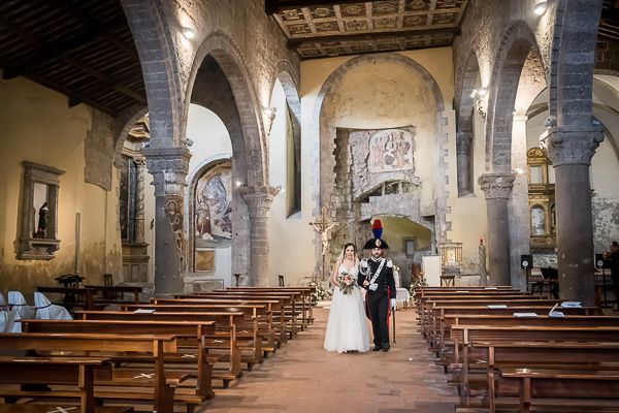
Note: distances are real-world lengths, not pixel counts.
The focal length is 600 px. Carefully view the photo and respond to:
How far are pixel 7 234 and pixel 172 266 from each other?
574 cm

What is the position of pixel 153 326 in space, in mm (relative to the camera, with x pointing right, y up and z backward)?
(-1572, -1209, -6000)

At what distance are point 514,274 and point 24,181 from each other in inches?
503

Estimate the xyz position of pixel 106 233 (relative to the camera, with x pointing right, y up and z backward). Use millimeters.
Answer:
(-6381, -860, -18781)

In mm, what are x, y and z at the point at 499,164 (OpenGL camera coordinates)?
(4917, 1079, -15414)

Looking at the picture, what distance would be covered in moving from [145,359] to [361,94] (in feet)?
59.9

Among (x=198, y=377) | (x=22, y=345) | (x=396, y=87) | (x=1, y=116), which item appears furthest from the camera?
(x=396, y=87)

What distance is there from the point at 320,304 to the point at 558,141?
10.1 metres

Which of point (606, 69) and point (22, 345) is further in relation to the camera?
point (606, 69)

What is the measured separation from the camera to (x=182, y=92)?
10.9 meters

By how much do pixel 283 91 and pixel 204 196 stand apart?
599 cm

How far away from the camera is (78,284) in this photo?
54.5 feet

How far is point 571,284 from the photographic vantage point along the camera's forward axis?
370 inches

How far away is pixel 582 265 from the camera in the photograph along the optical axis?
933cm

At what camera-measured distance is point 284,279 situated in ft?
68.8

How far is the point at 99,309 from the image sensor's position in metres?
12.6

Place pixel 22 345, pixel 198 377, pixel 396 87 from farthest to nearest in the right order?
1. pixel 396 87
2. pixel 198 377
3. pixel 22 345

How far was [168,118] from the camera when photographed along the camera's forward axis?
34.9 feet

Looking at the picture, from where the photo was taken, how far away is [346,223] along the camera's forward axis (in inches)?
893

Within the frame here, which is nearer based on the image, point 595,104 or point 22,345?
point 22,345

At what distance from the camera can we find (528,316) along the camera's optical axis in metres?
6.42

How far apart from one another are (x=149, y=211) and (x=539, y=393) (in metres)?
21.6

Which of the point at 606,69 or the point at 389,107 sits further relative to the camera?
the point at 389,107
